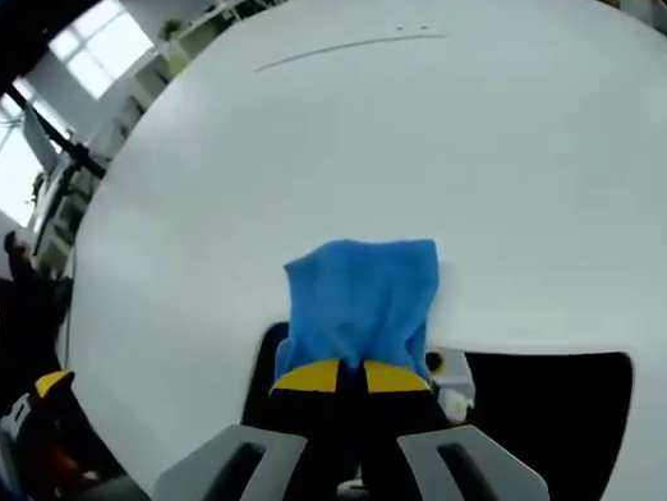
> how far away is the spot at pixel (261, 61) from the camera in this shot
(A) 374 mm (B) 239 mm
A
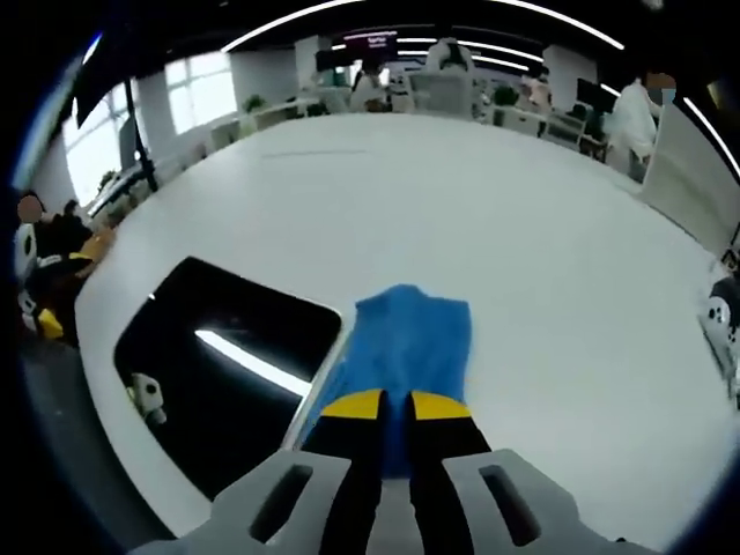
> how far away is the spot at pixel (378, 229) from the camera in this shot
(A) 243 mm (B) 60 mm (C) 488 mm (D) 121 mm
A
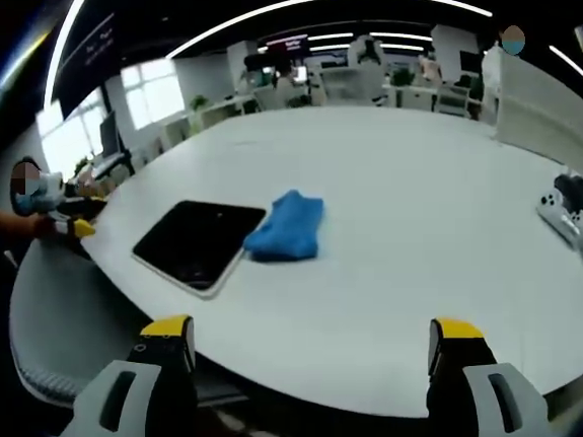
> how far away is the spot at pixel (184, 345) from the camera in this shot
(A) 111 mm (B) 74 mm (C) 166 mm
B
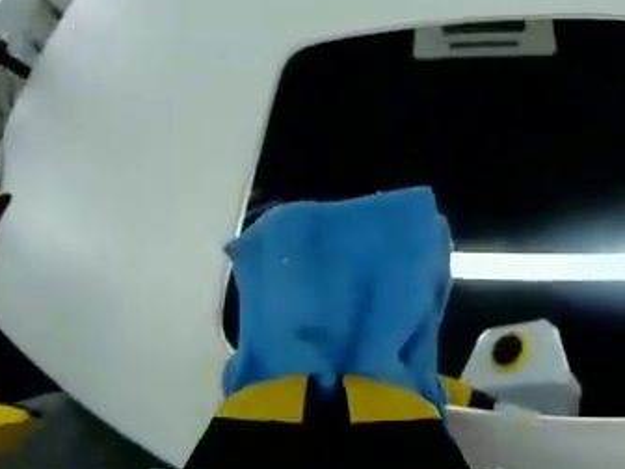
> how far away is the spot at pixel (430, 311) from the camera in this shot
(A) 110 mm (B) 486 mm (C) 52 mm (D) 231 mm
A
